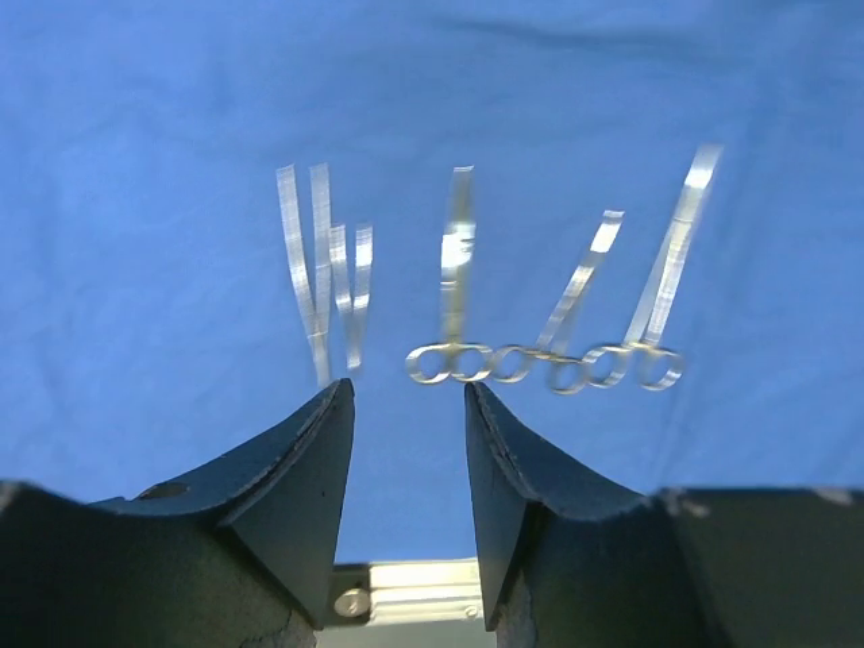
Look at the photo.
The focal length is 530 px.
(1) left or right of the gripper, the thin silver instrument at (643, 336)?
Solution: For the thin silver instrument at (643, 336), it's right.
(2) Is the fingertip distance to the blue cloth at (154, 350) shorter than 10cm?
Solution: No.
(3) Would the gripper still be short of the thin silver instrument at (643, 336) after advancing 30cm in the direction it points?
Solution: No.
